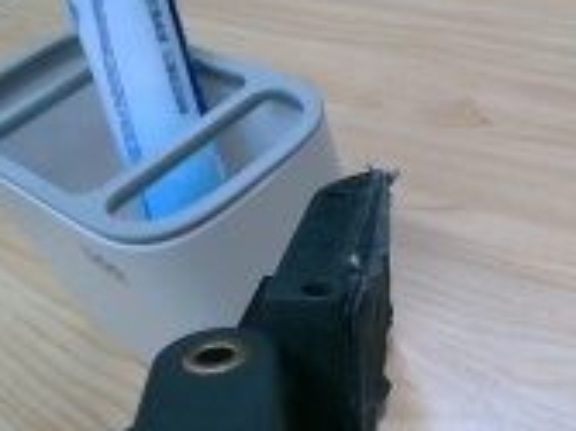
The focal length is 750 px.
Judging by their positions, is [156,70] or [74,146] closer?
[156,70]

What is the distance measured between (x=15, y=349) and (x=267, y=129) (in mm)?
184

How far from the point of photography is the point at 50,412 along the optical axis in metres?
0.333

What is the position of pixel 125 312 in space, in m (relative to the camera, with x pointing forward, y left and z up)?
(0.273, 0.053, -0.033)

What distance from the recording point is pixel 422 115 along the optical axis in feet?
1.317

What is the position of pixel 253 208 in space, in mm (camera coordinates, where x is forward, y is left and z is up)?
(215, 8, 2)

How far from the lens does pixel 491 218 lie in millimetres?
329

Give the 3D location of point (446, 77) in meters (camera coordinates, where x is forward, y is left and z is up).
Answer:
(0.422, -0.091, 0.079)

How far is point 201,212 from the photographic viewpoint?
0.206 m

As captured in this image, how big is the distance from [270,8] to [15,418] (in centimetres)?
32.8

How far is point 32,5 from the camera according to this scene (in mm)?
670

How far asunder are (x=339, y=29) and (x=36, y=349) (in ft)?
0.881

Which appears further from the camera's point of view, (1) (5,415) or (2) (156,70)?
(1) (5,415)

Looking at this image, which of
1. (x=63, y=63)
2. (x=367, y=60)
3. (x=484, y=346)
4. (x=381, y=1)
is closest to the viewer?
(x=484, y=346)

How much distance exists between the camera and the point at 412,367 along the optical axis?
286mm

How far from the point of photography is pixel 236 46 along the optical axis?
0.521 metres

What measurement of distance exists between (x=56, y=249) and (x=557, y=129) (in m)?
0.233

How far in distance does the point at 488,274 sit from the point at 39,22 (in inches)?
18.19

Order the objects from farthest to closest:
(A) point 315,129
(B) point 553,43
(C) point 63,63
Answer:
(B) point 553,43 → (C) point 63,63 → (A) point 315,129

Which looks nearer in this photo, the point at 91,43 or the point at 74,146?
the point at 91,43

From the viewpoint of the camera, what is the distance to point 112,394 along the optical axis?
329 mm

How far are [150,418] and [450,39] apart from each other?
41.9 centimetres

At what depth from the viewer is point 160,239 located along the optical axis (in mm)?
207
